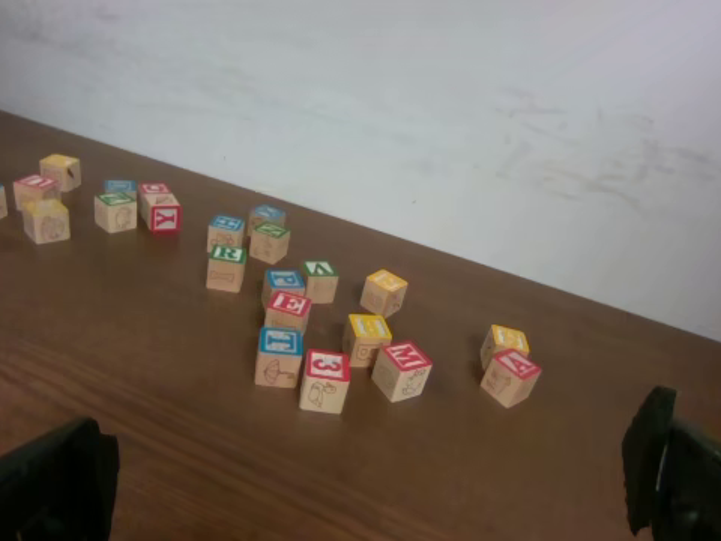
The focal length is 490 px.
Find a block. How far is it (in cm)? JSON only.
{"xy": [326, 380], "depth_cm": 32.7}
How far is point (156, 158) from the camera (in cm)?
69.7
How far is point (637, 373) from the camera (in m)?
0.47
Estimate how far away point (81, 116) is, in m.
0.71
